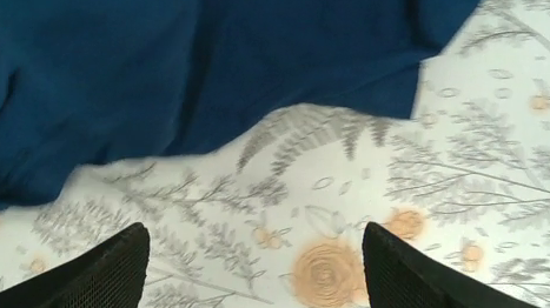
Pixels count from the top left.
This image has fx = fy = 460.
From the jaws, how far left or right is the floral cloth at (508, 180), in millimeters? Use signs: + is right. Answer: 150
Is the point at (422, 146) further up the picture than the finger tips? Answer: yes
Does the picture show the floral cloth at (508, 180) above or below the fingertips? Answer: above
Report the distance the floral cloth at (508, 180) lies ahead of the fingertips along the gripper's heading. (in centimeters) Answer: 9.2
